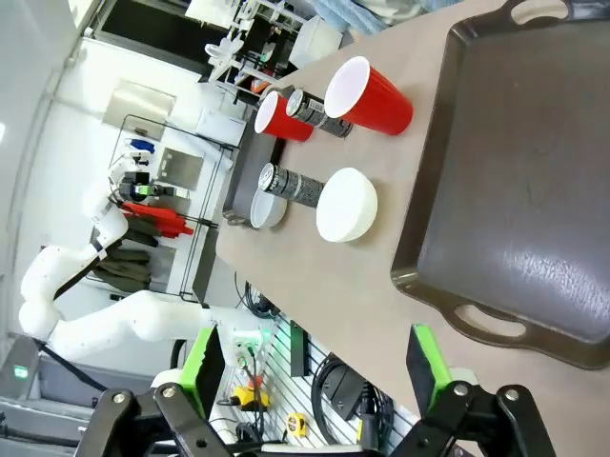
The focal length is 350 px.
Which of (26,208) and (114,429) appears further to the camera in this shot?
(26,208)

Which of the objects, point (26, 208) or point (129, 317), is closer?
point (129, 317)

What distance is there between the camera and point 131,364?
3916 millimetres

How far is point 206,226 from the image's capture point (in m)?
4.237

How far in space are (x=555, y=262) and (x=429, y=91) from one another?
30.8 cm

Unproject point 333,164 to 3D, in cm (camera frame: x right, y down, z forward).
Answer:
(4.3, -13.3, 63.1)

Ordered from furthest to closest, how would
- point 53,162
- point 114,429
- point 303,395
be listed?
point 53,162
point 303,395
point 114,429

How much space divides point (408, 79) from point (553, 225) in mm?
338

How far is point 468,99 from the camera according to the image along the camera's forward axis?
39.0 centimetres

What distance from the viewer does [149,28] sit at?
353.8cm

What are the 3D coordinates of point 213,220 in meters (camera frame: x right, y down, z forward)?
(-1.225, -0.201, 4.308)

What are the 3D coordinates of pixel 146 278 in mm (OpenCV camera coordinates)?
(-2021, 524, 3937)

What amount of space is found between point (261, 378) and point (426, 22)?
0.965m

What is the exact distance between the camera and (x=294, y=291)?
25.43 inches

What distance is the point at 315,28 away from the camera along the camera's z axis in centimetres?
247.1

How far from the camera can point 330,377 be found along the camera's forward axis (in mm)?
700

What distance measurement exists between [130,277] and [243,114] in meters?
2.480

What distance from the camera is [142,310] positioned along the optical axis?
32.52 inches

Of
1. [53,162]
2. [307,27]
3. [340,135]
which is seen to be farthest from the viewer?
[53,162]

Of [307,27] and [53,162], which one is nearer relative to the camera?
[307,27]

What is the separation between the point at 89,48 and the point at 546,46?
466.6 cm

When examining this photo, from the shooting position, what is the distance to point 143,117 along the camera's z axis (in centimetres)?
372.1

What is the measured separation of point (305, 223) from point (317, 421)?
1.429 feet
